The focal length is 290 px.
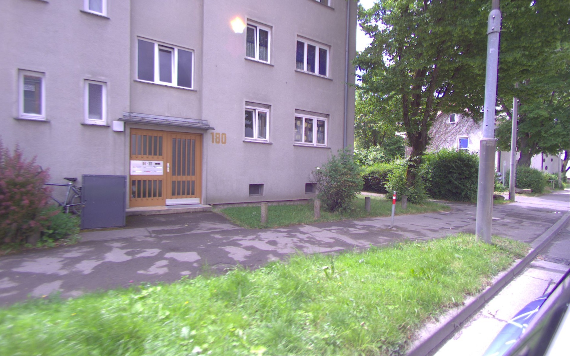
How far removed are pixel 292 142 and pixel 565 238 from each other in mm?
7755

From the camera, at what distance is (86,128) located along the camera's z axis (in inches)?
282

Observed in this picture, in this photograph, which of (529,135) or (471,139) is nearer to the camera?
(529,135)

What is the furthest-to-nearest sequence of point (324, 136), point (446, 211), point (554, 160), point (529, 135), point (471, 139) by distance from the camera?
point (554, 160)
point (471, 139)
point (529, 135)
point (324, 136)
point (446, 211)

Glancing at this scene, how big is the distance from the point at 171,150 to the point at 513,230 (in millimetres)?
9202

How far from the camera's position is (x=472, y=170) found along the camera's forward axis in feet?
47.7

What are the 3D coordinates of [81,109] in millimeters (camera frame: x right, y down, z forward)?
(-4810, -1507, 7106)

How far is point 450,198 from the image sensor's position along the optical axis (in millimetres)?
14720

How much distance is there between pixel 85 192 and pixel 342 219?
5.88 m

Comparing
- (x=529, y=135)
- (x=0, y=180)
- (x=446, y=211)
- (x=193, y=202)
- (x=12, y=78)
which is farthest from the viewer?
(x=529, y=135)

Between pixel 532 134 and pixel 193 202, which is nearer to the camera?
pixel 193 202

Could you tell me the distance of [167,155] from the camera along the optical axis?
27.3 feet

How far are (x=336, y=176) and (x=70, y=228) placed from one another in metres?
6.45

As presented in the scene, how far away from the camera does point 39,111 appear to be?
6807 millimetres

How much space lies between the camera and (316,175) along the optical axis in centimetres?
915

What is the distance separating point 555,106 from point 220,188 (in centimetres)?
2653

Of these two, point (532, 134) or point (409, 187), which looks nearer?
point (409, 187)

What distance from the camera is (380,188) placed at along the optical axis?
1794 centimetres

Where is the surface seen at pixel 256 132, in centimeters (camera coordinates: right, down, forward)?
(-84, -137, 992)

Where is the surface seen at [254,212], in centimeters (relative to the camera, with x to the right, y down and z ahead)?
(-69, 95, 774)

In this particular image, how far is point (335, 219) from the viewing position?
776cm

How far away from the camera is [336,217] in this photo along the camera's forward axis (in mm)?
7957

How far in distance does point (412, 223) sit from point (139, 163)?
7.35m
